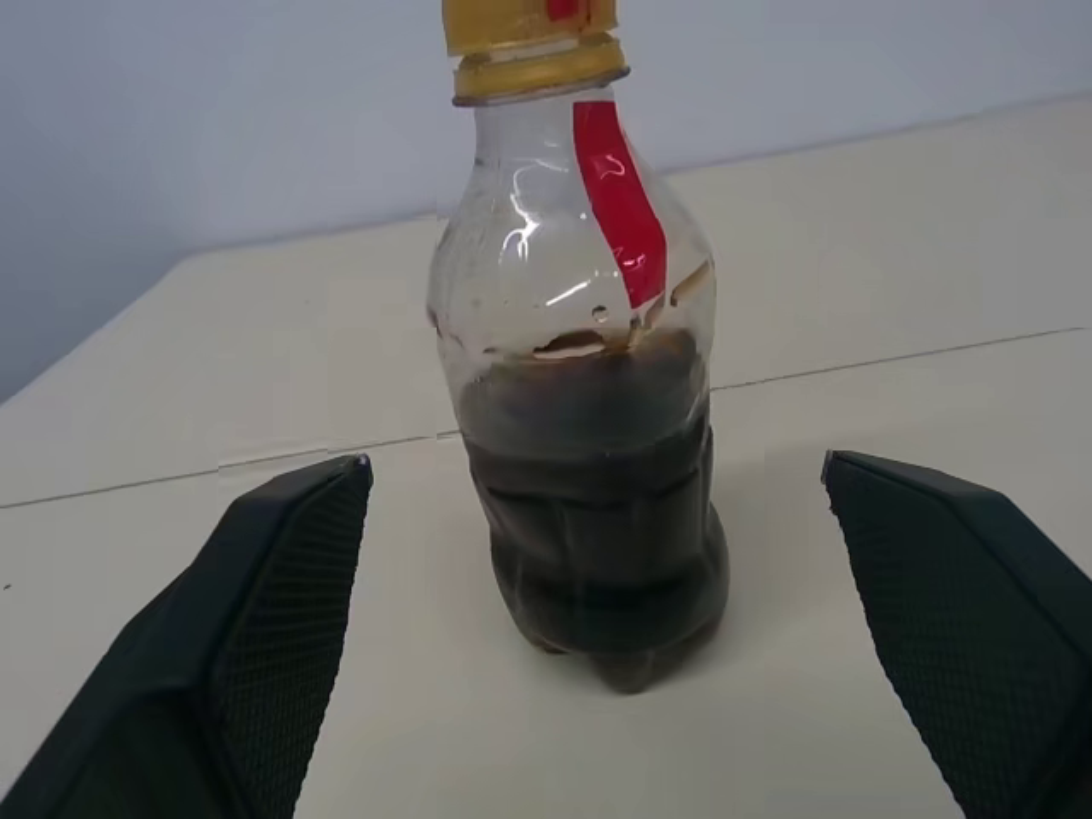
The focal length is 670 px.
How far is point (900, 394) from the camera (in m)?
0.249
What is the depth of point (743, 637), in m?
0.170
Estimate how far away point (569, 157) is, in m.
0.123
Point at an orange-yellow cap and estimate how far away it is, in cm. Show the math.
Location: (563, 41)
Opposite edges: (450, 53), (609, 30)
Span in pixels = sqrt((609 - 450)^2 + (53 - 30)^2) = 161 px
Actual span ≈ 2.8 cm
Distance = focal length * actual span / span in pixels = 670 * 2.8 / 161 = 11.7 cm
